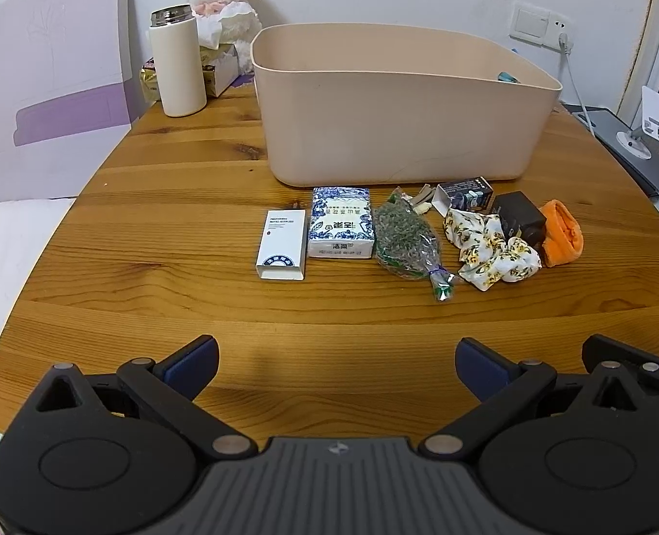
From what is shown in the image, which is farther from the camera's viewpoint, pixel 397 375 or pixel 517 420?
pixel 397 375

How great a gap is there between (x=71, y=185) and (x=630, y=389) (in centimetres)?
97.6

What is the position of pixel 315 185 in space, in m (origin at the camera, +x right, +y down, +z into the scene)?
(-0.013, -0.075, 0.326)

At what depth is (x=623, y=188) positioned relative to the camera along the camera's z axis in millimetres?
371

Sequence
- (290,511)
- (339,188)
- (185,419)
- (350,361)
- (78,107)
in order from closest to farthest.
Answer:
(290,511) → (185,419) → (350,361) → (339,188) → (78,107)

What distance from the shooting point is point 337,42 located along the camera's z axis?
1.265 feet

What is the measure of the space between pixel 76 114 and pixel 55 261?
1.764ft

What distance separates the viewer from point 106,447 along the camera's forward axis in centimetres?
5.3

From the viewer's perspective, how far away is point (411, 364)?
0.219m

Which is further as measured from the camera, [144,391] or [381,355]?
[381,355]

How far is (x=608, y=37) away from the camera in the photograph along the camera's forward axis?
532 mm

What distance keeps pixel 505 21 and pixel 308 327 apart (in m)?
0.748

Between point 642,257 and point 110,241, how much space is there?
54.1cm

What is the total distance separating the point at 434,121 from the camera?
0.273 meters

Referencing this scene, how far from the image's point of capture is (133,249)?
280 millimetres

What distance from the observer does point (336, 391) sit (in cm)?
20.8

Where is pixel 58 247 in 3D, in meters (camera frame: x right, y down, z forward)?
(-0.266, -0.016, 0.280)

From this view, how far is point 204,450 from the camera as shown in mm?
59

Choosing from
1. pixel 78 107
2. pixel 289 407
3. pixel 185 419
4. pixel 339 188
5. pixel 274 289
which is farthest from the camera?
pixel 78 107

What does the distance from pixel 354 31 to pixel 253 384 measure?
40.8cm

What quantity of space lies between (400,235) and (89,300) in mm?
250

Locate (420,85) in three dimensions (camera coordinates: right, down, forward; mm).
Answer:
(69, -138, 244)
